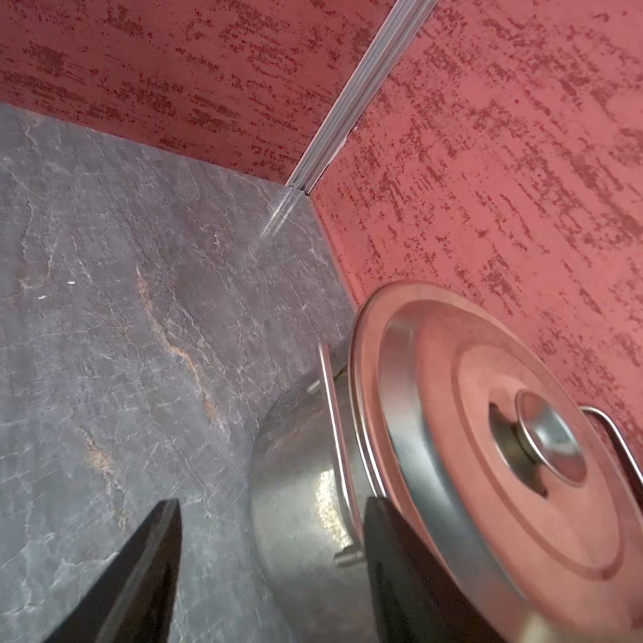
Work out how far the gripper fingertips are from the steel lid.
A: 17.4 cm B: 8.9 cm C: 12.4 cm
A

